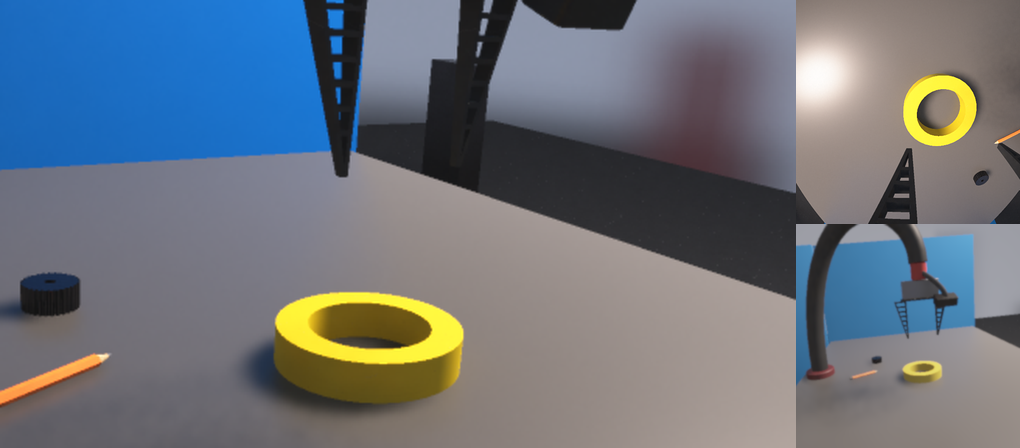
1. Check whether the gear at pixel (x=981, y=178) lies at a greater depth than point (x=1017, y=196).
no
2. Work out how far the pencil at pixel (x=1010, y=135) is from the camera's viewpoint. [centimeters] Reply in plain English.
Its depth is about 24.8 centimeters.
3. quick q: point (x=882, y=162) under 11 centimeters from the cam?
no
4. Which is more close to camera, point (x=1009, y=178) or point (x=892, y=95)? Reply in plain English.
Should be point (x=892, y=95).
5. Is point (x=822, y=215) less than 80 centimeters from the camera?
yes
